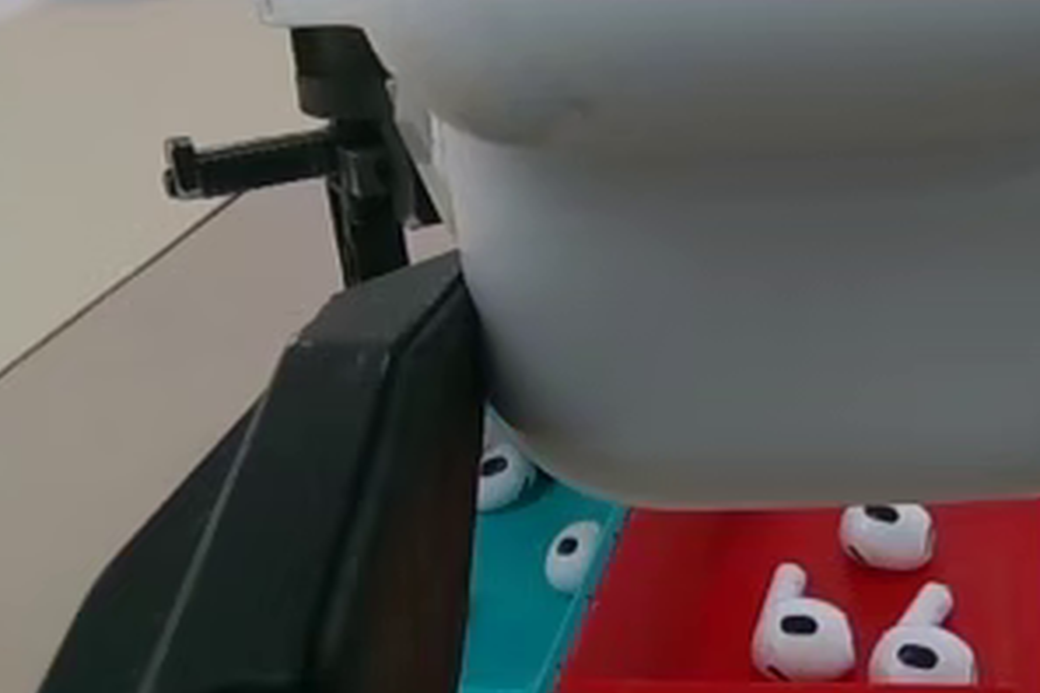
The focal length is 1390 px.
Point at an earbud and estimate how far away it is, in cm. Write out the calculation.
Location: (891, 537)
Edges: (842, 537), (933, 537)
Size in pixels = 933 - 842 = 91 px
True size ≈ 1.7 cm
Distance from the camera = focal length * true size / size in pixels = 1390 * 1.7 / 91 = 26.0 cm
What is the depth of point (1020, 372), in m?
0.089
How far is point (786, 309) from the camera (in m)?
0.089
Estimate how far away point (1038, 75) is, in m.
0.075
